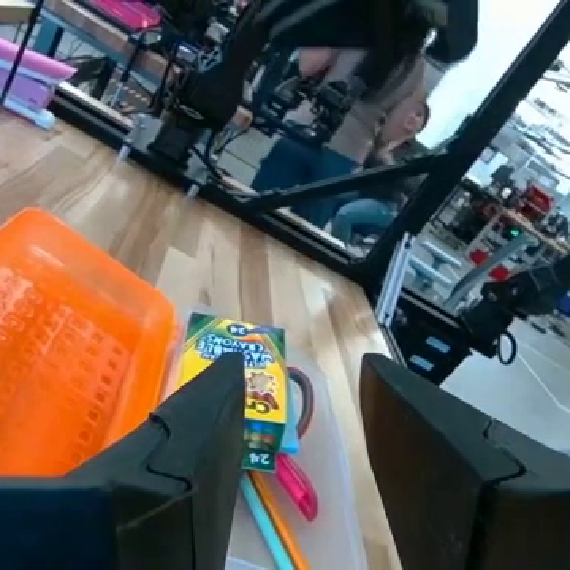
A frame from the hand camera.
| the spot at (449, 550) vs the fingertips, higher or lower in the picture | Lower. |
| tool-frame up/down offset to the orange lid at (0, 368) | 9.3cm down. |
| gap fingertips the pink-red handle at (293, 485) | 26.2cm. |
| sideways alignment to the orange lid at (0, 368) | 16.9cm to the left. |
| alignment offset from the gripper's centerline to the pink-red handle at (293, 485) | 0.9cm to the right, 18.6cm down. |
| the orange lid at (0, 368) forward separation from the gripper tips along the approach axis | 17.4cm. |
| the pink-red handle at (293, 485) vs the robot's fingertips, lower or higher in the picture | Lower. |
